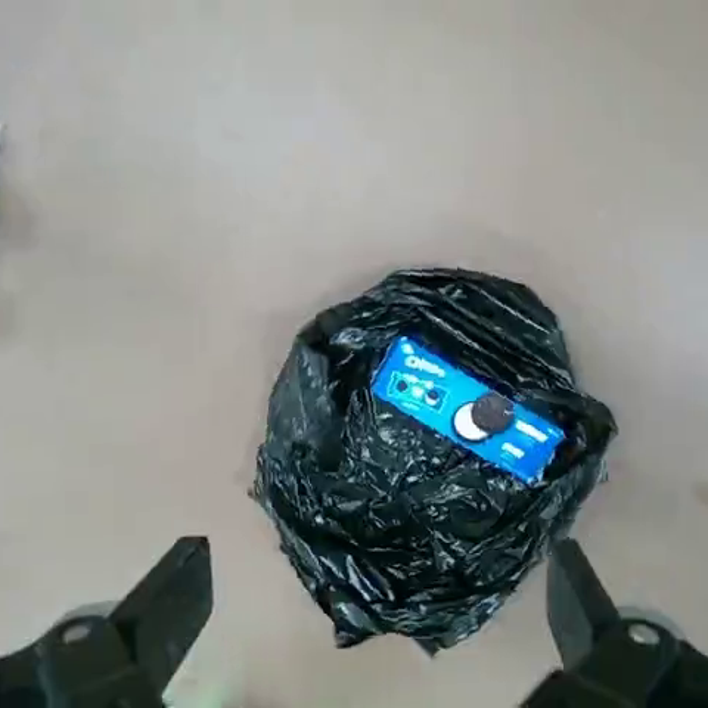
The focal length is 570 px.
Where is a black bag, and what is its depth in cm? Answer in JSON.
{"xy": [407, 534], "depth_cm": 61.1}
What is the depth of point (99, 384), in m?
0.609
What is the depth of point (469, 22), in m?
0.518
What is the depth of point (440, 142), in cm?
53.9
